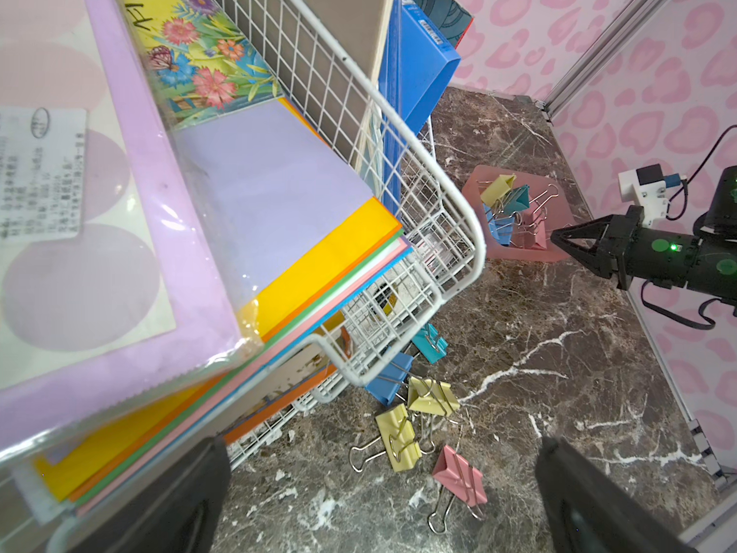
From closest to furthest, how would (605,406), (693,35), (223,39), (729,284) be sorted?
1. (223,39)
2. (729,284)
3. (605,406)
4. (693,35)

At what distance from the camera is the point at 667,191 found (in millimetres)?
568

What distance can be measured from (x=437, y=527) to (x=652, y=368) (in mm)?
433

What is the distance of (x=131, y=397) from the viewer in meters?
0.098

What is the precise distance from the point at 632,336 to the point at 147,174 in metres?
0.653

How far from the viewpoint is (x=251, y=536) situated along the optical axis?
0.893 ft

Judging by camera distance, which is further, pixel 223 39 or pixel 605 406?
pixel 605 406

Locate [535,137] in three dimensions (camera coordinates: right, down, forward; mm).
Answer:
(338, -262, 640)

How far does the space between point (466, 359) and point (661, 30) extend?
26.19 inches

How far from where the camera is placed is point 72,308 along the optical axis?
3.90 inches

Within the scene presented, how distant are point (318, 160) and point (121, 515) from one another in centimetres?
14.1

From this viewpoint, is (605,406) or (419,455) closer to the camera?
(419,455)

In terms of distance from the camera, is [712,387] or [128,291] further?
[712,387]

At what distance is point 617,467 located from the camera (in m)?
0.411

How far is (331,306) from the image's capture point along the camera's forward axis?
0.141 meters

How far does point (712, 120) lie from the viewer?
1.655ft

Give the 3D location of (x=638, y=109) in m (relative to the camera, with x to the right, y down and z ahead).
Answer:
(0.518, -0.299, 0.596)

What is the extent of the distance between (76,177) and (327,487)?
0.288m

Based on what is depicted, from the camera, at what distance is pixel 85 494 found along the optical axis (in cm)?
9.8

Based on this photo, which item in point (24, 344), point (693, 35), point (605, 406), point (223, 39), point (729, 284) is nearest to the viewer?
point (24, 344)

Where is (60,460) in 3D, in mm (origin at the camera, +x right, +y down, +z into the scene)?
(-87, 49, 98)

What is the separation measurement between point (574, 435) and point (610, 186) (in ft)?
1.646

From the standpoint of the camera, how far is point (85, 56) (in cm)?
12.9
